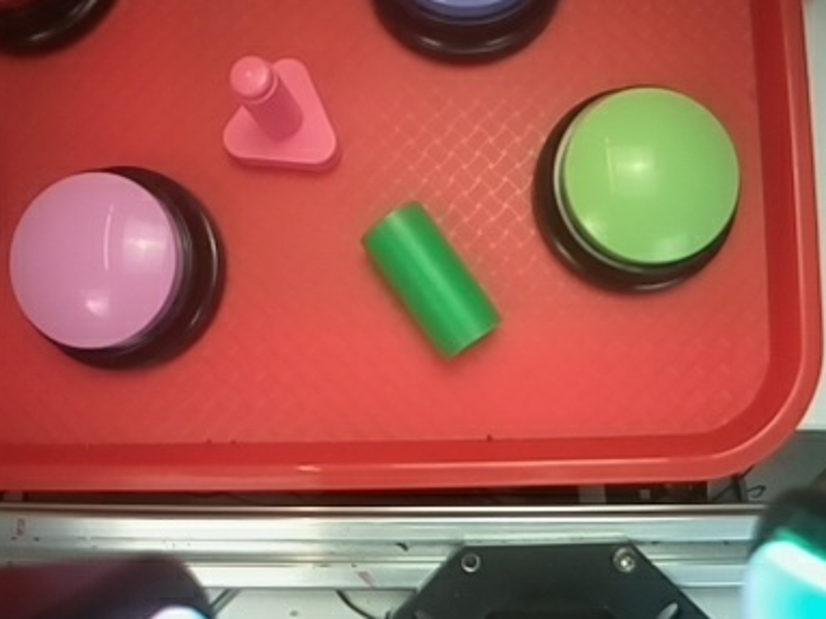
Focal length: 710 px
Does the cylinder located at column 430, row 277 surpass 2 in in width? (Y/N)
N
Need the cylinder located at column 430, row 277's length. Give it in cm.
It's 6.1 cm long.
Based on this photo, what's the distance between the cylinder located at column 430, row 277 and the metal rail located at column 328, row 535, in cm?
I get 11.1 cm.
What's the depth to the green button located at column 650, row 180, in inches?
About 10.5 in from the camera.
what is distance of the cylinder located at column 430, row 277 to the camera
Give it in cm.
About 27.4 cm.
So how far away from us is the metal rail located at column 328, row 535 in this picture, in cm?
I'd say 28.5 cm.
